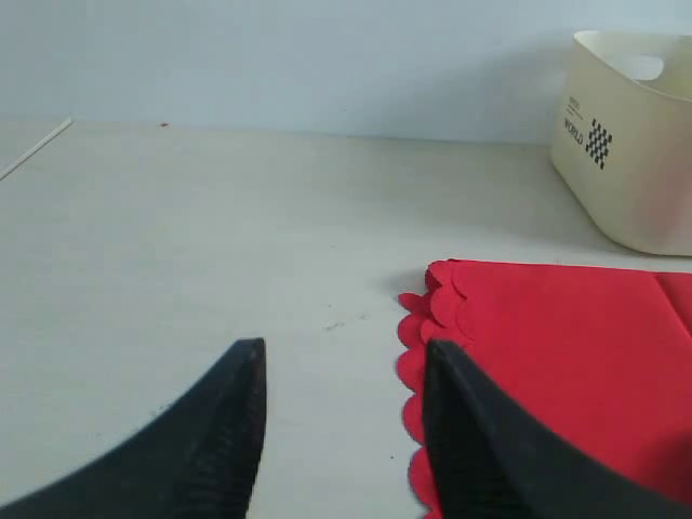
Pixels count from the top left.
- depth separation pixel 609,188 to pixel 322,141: 14.9 cm.
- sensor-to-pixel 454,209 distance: 40.7 cm.
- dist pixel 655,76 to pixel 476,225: 23.3 cm.
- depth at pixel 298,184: 43.4 cm.
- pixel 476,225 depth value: 38.8 cm.
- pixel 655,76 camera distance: 46.9 cm.
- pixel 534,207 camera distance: 41.2 cm.
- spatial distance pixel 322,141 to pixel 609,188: 25.5 cm.
